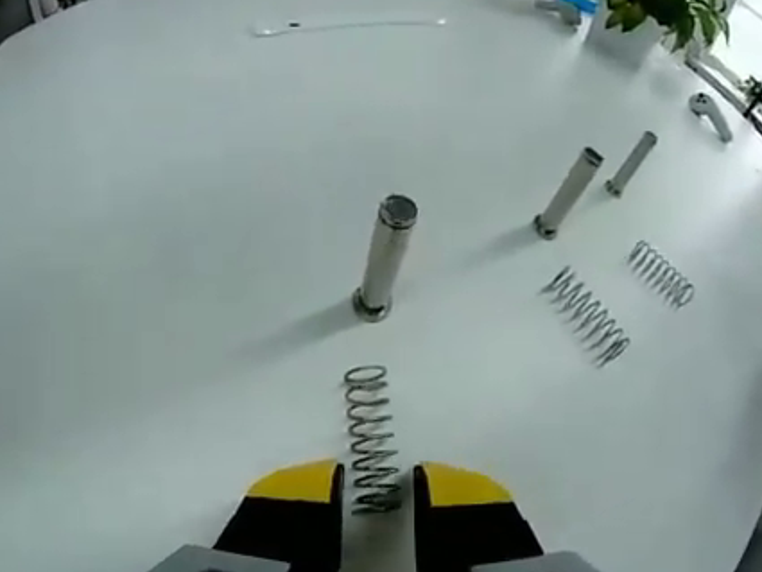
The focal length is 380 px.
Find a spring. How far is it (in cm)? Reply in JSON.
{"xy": [370, 434], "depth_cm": 13.0}
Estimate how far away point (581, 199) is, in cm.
23.0
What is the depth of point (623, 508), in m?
0.12
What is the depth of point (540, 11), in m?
0.63
